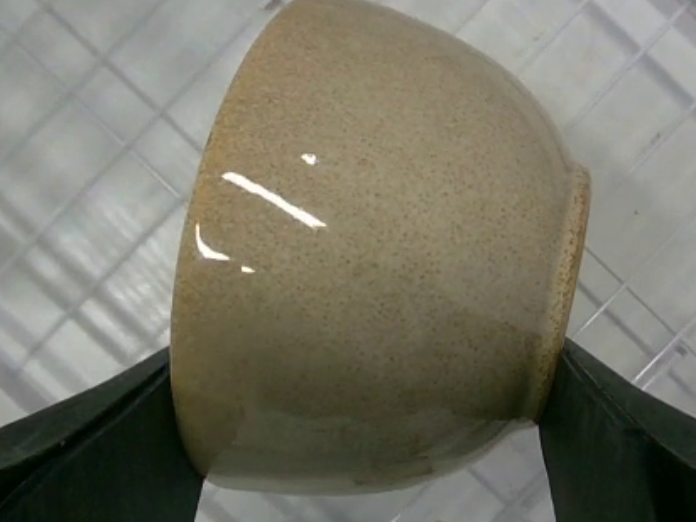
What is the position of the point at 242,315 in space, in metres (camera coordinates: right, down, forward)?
(-0.016, 0.008, 0.105)

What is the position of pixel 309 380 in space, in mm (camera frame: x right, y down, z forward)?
(-6, 19, 108)

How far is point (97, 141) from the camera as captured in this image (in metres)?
0.279

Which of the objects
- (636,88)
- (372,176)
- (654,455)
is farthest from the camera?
(636,88)

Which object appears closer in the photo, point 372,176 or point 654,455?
point 654,455

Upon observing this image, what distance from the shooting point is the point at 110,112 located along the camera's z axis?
0.913 ft

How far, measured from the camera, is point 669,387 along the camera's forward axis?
268 mm

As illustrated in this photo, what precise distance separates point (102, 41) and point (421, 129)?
0.694 ft

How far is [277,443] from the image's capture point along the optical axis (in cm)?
11.5

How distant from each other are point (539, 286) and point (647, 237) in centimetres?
17.8

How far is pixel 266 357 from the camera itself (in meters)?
0.107

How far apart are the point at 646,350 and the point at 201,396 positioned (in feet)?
0.710

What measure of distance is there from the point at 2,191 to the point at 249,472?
0.212m

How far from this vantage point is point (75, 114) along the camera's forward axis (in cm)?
27.9

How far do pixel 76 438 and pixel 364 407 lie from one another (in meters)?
0.044

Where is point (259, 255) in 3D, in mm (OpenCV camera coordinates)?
(-14, -1, 105)

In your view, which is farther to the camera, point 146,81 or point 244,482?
point 146,81

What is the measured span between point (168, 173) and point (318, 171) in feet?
0.605

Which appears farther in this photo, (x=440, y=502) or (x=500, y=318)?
(x=440, y=502)

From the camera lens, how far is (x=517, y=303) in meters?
0.113

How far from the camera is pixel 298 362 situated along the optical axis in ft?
0.351

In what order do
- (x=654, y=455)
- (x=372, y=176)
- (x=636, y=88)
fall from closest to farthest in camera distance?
(x=654, y=455), (x=372, y=176), (x=636, y=88)

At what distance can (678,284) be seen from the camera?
0.875 feet
